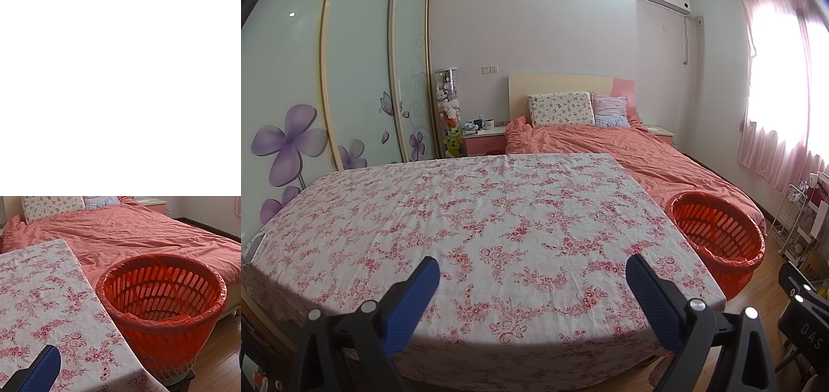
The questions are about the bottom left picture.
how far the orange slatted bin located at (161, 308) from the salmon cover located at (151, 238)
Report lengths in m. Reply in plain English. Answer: The 3D distance between the orange slatted bin located at (161, 308) and the salmon cover located at (151, 238) comes to 0.852 m.
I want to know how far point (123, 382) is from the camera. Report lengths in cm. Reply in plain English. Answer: The depth of point (123, 382) is 26.2 cm.
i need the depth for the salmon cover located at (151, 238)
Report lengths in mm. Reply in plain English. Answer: The depth of the salmon cover located at (151, 238) is 1373 mm.
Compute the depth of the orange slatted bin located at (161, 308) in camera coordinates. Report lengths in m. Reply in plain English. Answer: Relative to the camera, the orange slatted bin located at (161, 308) sits at a depth of 0.628 m.
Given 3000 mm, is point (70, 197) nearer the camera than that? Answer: Yes
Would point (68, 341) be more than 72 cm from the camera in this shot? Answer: No
